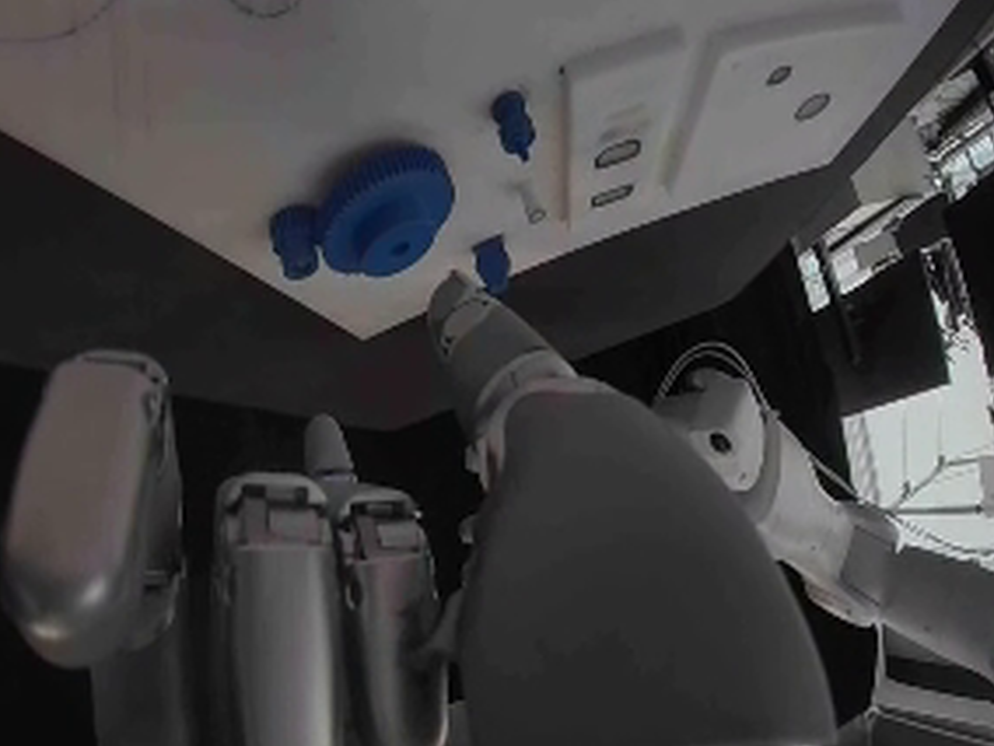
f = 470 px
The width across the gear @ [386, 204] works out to 6.0 cm.
